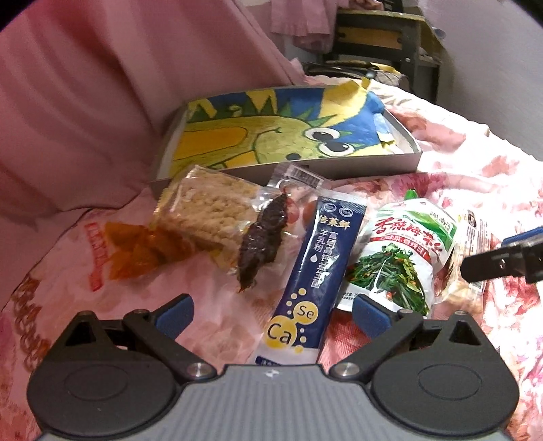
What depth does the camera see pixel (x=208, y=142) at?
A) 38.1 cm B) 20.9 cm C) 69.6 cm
A

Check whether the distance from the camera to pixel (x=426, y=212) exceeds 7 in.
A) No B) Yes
B

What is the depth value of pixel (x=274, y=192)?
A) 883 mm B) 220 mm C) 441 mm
B

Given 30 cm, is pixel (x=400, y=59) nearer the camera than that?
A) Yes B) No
B

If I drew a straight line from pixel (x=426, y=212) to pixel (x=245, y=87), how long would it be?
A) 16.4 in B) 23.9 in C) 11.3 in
A

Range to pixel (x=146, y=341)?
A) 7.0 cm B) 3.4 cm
A

